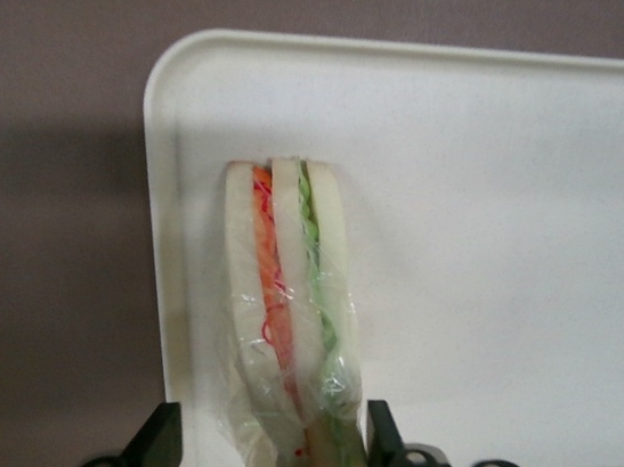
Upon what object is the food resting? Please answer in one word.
Tray
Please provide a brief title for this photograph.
Wrapped Sandwich on a White Tray
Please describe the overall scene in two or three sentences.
A sandwich in clear plastic wrap, with orange-red and green fillings between slices of white bread, lies on a white tray with a rounded corner. The tray rests on a plain brownish-grey surface. The dark tips of a gripper are visible at the bottom edge of the view, on either side of the sandwich.
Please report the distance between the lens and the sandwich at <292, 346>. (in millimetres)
144 millimeters
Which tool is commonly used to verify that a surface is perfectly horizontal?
A spirit level
